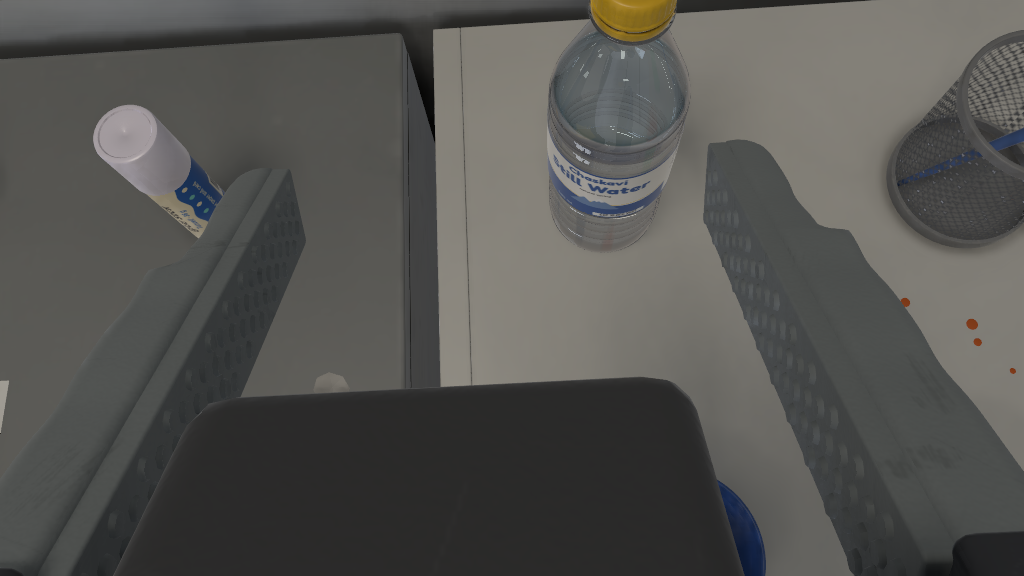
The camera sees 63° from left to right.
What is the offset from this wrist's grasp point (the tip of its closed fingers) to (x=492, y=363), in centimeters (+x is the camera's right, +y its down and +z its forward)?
(-0.9, 6.2, 31.2)

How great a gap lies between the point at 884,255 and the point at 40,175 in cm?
51.7

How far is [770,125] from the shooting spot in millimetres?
514

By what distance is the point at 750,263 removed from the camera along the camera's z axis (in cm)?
13.2

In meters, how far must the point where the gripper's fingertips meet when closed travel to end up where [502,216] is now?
0.338

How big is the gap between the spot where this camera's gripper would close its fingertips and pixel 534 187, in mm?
344

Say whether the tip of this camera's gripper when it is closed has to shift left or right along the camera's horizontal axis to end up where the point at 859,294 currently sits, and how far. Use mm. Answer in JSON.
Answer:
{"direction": "right", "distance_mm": 49}

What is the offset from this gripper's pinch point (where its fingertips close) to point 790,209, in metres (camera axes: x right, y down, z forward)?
(0.047, 0.006, -0.033)

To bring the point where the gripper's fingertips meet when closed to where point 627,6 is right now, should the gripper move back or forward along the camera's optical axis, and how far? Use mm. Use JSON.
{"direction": "forward", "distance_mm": 125}

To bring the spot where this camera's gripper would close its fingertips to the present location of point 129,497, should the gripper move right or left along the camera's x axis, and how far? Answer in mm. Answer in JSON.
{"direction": "left", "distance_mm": 41}

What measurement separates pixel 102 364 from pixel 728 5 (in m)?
0.528

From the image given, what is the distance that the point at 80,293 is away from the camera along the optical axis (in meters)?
0.503

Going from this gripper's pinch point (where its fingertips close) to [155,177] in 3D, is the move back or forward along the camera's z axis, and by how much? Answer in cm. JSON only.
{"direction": "forward", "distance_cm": 23.8}

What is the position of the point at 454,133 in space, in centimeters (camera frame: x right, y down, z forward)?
(-3.6, -9.6, 52.2)

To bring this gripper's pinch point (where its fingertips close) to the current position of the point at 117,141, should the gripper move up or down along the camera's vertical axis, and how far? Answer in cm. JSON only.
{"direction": "up", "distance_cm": 4.9}

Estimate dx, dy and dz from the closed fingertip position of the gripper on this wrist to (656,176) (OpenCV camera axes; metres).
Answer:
(0.071, -0.034, 0.233)

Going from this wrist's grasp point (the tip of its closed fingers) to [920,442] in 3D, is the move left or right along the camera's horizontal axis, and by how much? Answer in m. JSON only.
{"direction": "right", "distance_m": 0.045}

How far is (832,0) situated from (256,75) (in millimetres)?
383

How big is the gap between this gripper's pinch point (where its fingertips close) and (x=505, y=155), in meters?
0.354

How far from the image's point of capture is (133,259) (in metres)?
0.507
